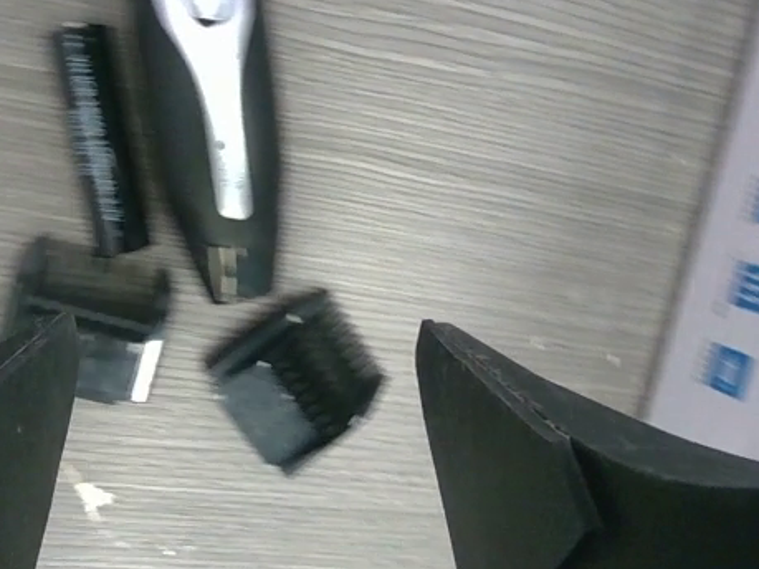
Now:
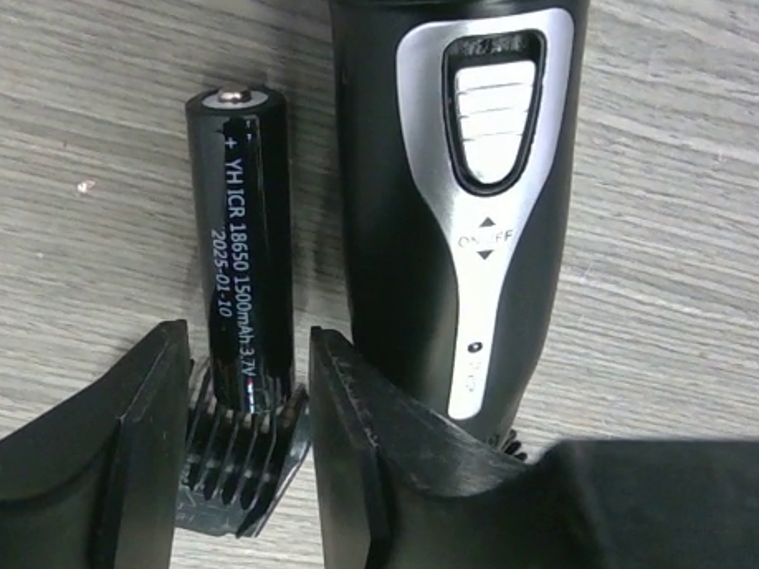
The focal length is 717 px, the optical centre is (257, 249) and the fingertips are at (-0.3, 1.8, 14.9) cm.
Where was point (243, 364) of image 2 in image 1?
[109, 212]
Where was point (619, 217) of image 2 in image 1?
[356, 111]
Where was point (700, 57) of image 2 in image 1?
out of view
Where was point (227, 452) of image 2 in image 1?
[100, 309]
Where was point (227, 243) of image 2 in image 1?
[78, 117]
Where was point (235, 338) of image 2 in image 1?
[99, 191]
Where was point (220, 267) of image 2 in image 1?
[77, 136]
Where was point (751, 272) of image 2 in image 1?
[458, 147]
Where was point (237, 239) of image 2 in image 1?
[86, 112]
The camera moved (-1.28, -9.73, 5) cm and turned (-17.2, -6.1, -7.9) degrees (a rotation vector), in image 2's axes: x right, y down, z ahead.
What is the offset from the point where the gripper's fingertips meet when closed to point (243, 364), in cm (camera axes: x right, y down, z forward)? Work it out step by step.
Match in image 1: (109, 212)
Lens distortion: small
With the camera's turn undone = (109, 212) rotated by (17.2, 6.1, 7.9) degrees = (202, -27)
Parallax in y = -27 − 364 = -391 px
Pixels from centre = -27 − 249 = -276 px
Depth = (focal length × move down − pixels from centre × move ahead) / parallax = (717 × (-9.73) − (-276) × 5) / (-391) = (-6976.41 − (-1380)) / (-391) = -5596.41 / (-391) = 14.3 cm
Right of the camera = (x − centre x) × depth / focal length = (243 − 257) × 14.3 / 717 = -0.3 cm
Down from the camera = (y − centre y) × depth / focal length = (364 − 249) × 14.3 / 717 = 2.3 cm
Offset = (right, down, depth) − fingertips = (-0.3, 2.3, 14.3) − (-0.3, 1.8, 14.9) = (0.0, 0.5, -0.6) cm
Is that point where the fingertips would close? yes
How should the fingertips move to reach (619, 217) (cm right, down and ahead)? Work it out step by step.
Match in image 1: (356, 111)
Lens distortion: small
With the camera's turn undone = (356, 111) rotated by (17.2, 6.1, 7.9) degrees = (488, -116)
Parallax in y = -116 − 217 = -333 px
Pixels from centre = -116 − 249 = -365 px
Depth = (focal length × move down − pixels from centre × move ahead) / parallax = (717 × (-9.73) − (-365) × 5) / (-333) = (-6976.41 − (-1825)) / (-333) = -5151.41 / (-333) = 15.5 cm
Right of the camera = (x − centre x) × depth / focal length = (619 − 257) × 15.5 / 717 = 7.8 cm
Down from the camera = (y − centre y) × depth / focal length = (217 − 249) × 15.5 / 717 = -0.7 cm
Offset = (right, down, depth) − fingertips = (7.8, -0.7, 15.5) − (-0.3, 1.8, 14.9) = (8.1, -2.5, 0.6) cm
Is that point where the fingertips would close? no
